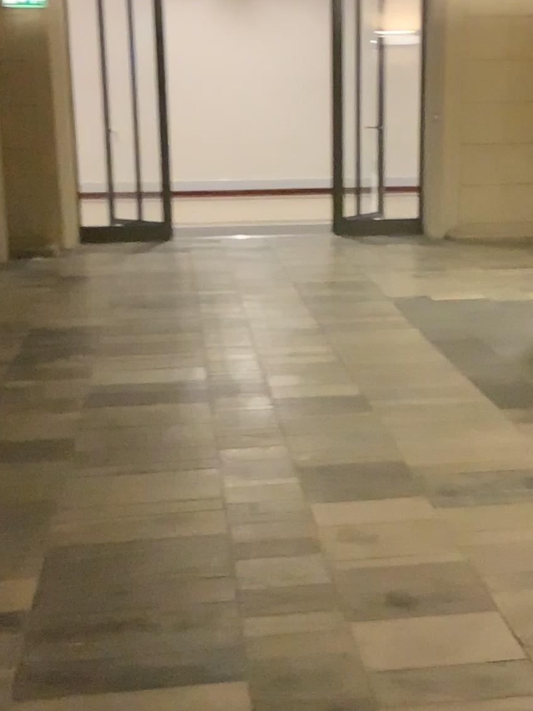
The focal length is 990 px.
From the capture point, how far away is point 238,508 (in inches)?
145

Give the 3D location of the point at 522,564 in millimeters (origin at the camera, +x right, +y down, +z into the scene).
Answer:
(823, 670, 3211)

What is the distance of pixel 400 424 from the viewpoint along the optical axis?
4.51 meters

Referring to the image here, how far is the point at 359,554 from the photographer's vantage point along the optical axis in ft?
10.9

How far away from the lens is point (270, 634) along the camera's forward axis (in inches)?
112

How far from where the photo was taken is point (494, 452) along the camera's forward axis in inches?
164

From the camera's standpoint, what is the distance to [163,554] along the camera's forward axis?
10.9 ft

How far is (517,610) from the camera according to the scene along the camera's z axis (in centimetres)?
294

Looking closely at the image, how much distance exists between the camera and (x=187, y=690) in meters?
2.61

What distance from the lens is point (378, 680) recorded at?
8.61 feet
